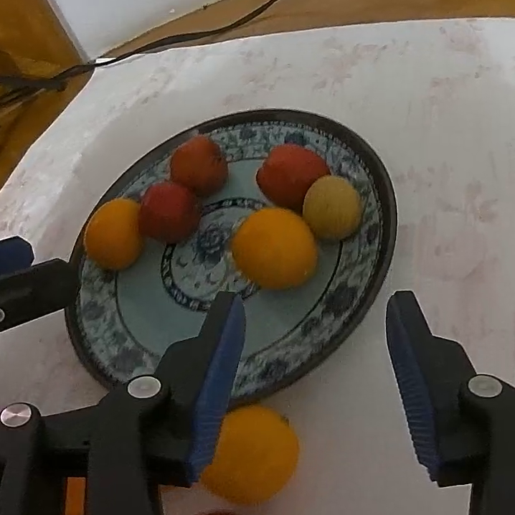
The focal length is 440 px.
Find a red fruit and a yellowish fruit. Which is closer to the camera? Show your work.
Red fruit: pixel (167, 217), depth ~ 20.7 cm
Yellowish fruit: pixel (271, 247), depth ~ 17.6 cm
Compare the depths: 17.6 < 20.7
Closer: yellowish fruit
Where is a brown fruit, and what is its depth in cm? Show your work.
Location: (199, 166)
Opposite edges: (174, 150), (227, 179)
Apparent size = sqrt((227 - 174)**2 + (179 - 150)**2) = 60 px
Real size ~ 3.3 cm
Distance from the camera = focal length * real size / apparent size = 440 * 3.3 / 60 = 24.2 cm
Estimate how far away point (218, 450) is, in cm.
12.7
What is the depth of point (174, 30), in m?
0.462
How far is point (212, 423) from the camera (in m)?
0.077
